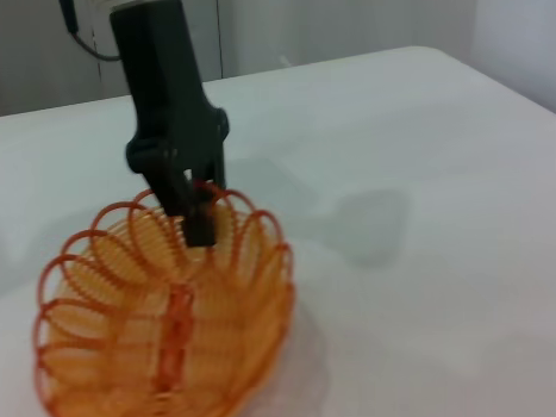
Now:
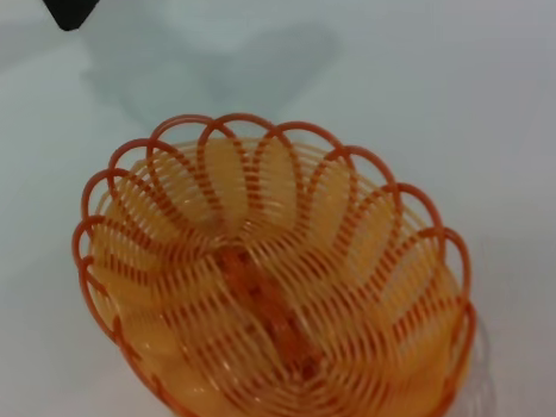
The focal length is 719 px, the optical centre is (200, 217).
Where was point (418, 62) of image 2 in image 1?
[513, 255]
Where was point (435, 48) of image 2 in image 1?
[529, 244]
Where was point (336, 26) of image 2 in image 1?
[434, 213]
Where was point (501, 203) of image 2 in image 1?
out of view
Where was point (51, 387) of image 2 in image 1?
out of view
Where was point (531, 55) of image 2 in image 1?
out of view
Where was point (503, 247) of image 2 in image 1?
out of view
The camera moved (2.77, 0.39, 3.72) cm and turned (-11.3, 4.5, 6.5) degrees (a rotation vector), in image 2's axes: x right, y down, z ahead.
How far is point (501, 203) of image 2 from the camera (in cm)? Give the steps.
In image 1: out of view, so can't triangulate
Estimated depth ≈ 33.2 cm
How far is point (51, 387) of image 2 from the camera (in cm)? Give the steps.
In image 1: out of view, so can't triangulate
Estimated depth ≈ 28.0 cm
